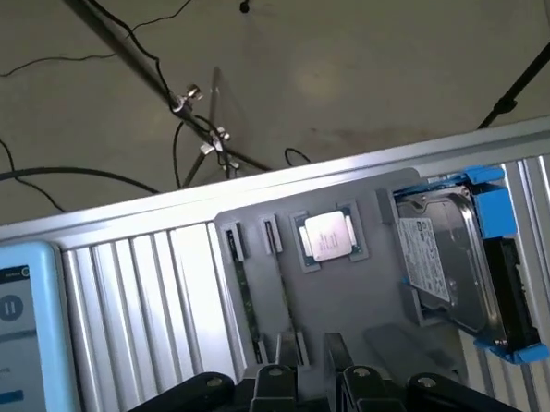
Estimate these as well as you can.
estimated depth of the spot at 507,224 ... 20 cm
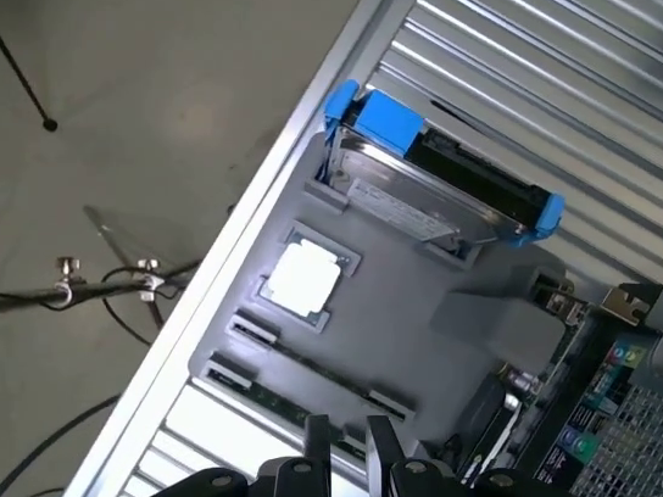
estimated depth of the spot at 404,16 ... 38 cm
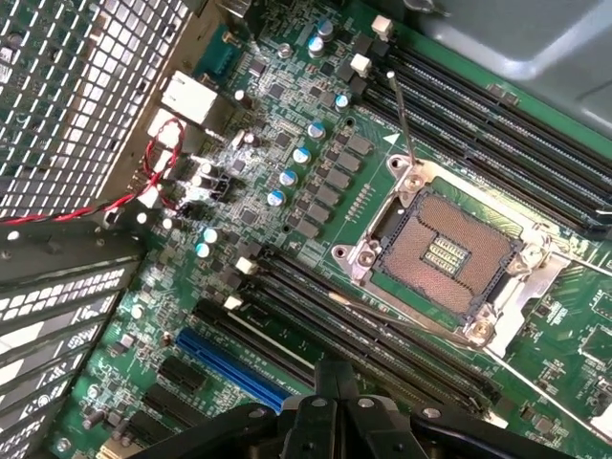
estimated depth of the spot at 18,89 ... 12 cm
